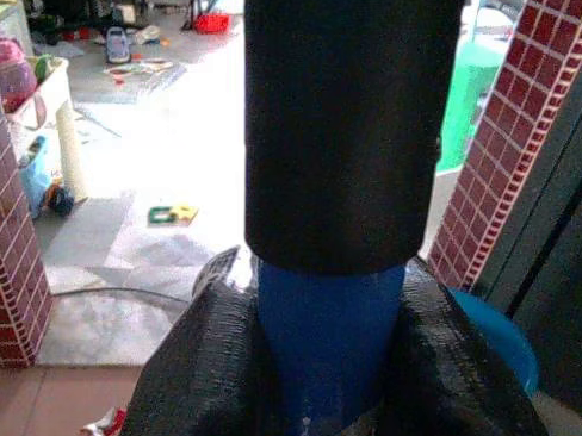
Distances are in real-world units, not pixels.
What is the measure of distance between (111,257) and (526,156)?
38.38 inches

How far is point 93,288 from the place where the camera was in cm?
114.5

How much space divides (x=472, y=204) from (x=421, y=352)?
97.4cm

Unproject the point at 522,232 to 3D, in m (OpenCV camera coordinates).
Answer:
(0.426, 0.028, 0.916)

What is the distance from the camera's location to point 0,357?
0.934 meters

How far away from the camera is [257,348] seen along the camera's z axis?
0.209ft

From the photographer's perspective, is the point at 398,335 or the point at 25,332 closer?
the point at 398,335

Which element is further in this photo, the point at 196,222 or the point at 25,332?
the point at 196,222

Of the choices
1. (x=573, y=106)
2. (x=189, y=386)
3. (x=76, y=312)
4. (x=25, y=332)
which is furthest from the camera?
(x=76, y=312)

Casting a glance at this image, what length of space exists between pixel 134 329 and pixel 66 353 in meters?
0.147

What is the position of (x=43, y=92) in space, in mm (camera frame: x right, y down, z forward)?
(-564, -287, 1088)

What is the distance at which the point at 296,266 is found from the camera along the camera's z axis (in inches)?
2.37

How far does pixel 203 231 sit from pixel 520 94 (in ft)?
2.829

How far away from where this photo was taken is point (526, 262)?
95.5 cm

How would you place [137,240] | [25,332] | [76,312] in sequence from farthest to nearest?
[137,240]
[76,312]
[25,332]

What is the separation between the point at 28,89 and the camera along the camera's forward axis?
1020mm

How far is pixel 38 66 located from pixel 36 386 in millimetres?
736

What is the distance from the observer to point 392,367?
69 mm

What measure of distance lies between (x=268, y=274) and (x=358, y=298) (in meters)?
0.012

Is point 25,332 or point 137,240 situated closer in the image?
point 25,332

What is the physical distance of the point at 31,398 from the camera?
0.898 metres

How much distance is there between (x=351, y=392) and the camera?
0.225ft

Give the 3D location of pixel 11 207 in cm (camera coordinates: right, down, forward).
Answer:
(-50.2, -1.8, 84.6)
